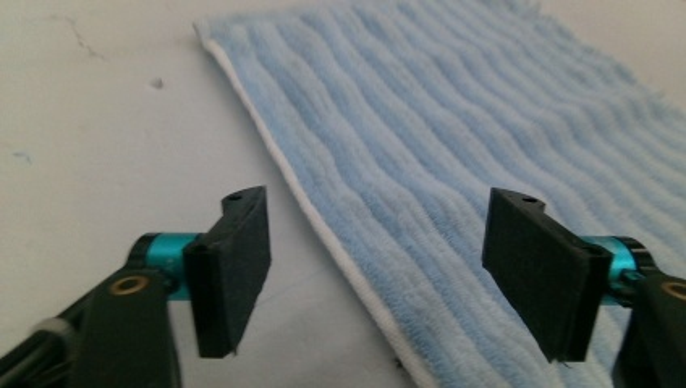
Q1. closest to cam between pixel column 198, row 278 and pixel column 196, row 210?
A1. pixel column 198, row 278

Q2. How far into the scene is pixel column 550, row 76, counting from the camera? Measure in centimetres.
A2. 23.2

Q3. Please report the distance between the lens and pixel column 523, row 46. Measure in centimetres.
A3. 24.8

Q4. Length of the straight line joining pixel column 196, row 210 and pixel column 550, row 76? Measure in centimetres.
A4. 23.4

Q5. Report the depth value at pixel column 612, row 290. Measure in centimetres.
A5. 6.9

Q6. Compute the depth difference, pixel column 44, row 23 minus pixel column 492, row 261. Measure in centimetres.
A6. 7.6

